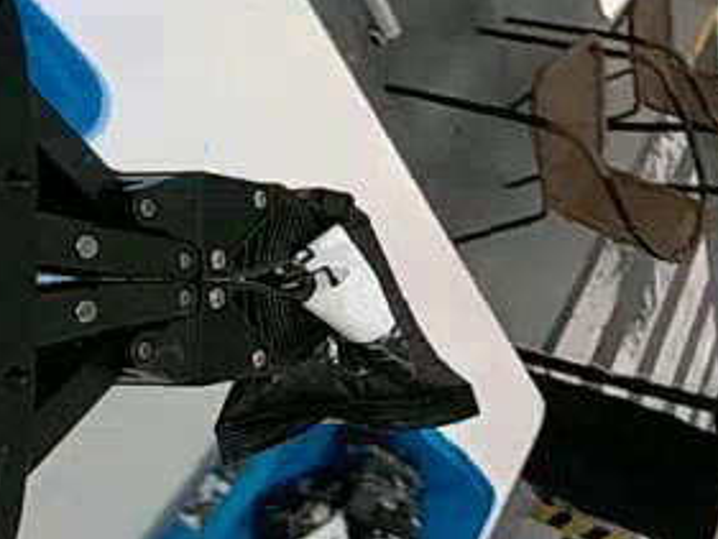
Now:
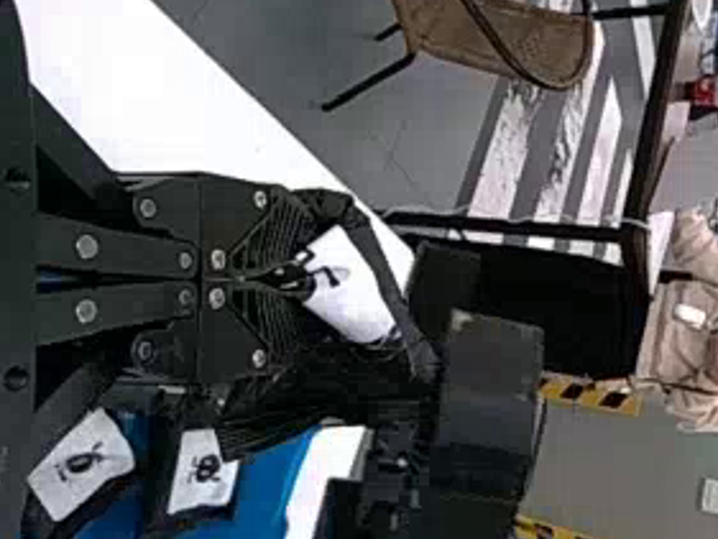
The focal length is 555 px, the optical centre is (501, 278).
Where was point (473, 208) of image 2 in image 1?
[560, 346]
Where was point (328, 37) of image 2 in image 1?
[468, 183]
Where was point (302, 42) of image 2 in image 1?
[448, 186]
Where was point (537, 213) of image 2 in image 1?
[617, 360]
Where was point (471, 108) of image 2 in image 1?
[573, 253]
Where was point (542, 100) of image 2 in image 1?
[637, 252]
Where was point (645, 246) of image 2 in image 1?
out of view
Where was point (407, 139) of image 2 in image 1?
[515, 275]
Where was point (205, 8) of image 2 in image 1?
hidden
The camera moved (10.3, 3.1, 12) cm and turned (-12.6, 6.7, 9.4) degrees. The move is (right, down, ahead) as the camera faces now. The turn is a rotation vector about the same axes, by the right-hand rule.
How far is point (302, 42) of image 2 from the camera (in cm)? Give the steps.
Match in image 1: (448, 186)
Lens distortion: small
Corrected for the turn = (448, 186) rotated by (12.6, -6.7, -9.4) degrees = (350, 67)
Parallax in x = 350 - 302 = 48 px
Pixels from centre = 350 - 501 = -151 px
Depth = (focal length × move right - pixels from centre × move ahead) / parallax = (555 × 10.3 - (-151) × 12) / 48 = (5716.5 - (-1812)) / 48 = 7528.5 / 48 = 156.8 cm
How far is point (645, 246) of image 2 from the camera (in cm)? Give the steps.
Match in image 1: out of view, so can't triangulate
Depth by eye ≈ 128.5 cm
